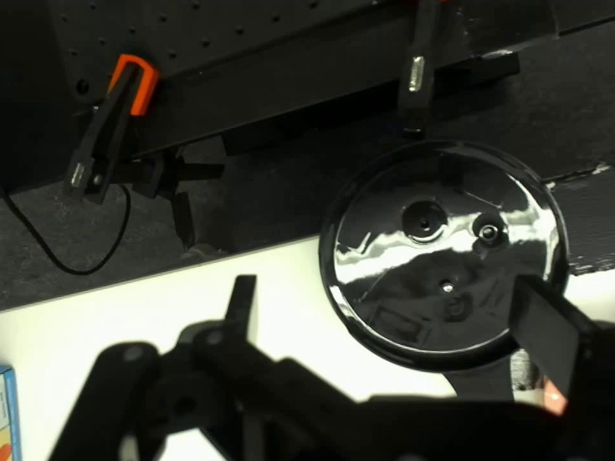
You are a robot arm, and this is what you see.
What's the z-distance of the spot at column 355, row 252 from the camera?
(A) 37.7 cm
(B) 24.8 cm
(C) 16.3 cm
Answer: B
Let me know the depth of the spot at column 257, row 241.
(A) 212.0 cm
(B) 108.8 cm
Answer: B
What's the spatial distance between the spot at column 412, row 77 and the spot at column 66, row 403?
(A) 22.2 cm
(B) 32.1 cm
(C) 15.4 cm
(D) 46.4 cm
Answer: B
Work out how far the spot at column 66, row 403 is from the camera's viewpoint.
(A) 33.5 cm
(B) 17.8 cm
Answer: A
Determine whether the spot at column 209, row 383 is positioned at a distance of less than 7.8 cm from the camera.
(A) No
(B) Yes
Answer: A
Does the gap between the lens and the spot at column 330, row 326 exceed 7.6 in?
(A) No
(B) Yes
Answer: B
